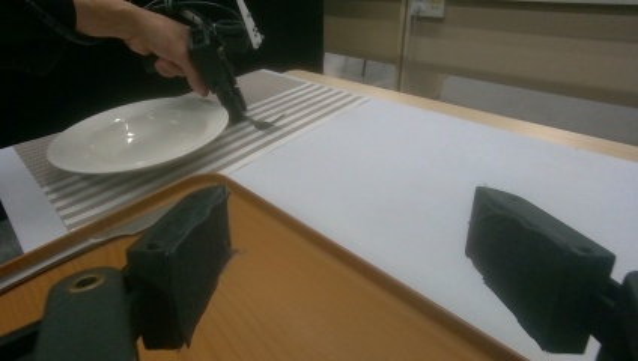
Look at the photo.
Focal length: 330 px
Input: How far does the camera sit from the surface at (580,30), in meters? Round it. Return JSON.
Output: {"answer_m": 1.15}
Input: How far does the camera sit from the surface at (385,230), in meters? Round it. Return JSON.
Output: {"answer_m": 0.30}
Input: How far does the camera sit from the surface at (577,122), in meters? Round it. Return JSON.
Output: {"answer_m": 1.31}
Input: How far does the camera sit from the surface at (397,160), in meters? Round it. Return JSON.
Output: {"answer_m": 0.40}
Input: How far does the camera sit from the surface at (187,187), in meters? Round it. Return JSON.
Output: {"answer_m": 0.35}
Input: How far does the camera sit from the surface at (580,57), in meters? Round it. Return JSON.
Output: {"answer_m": 1.18}
